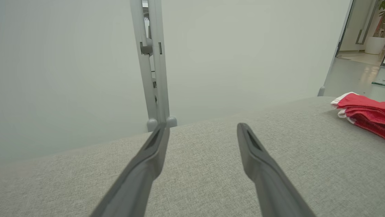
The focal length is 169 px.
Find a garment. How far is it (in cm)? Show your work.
Pixel: (381, 119)
Edges: (372, 132), (384, 101)
Apparent size = √((384 − 372)² + (132 − 101)²) = 33 px
Real size ≈ 6.1 cm
Depth = focal length × real size / apparent size = 169 × 6.1 / 33 = 31.2 cm
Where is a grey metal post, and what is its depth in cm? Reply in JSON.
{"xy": [152, 68], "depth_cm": 55.3}
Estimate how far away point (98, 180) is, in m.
0.210
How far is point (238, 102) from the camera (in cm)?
74.1
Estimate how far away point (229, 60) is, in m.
0.634
